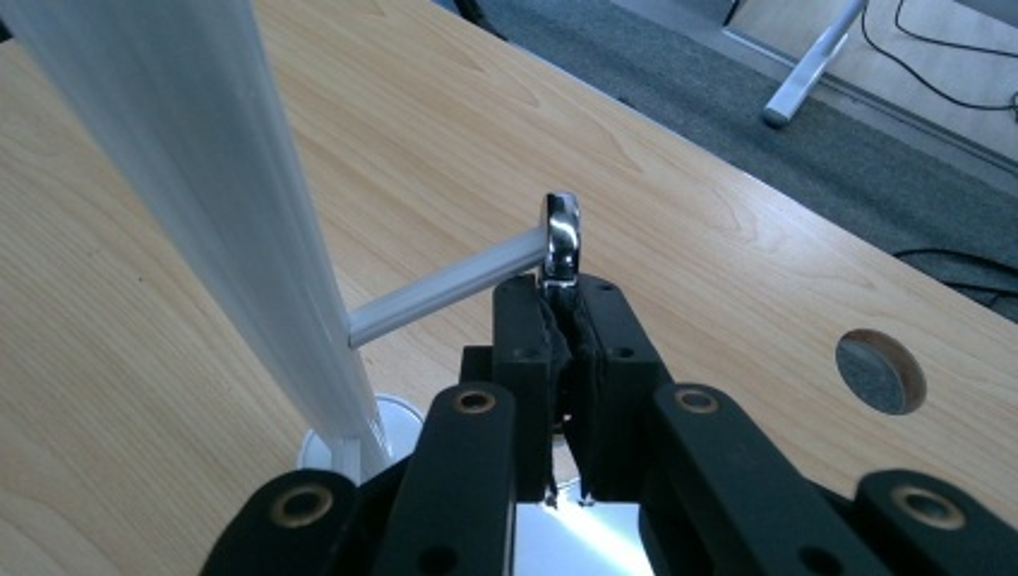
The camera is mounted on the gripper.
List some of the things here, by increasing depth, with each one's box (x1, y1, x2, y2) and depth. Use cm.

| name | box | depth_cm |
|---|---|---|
| black cable | [893, 247, 1018, 307] | 119.9 |
| grey metal table leg | [761, 0, 867, 127] | 141.4 |

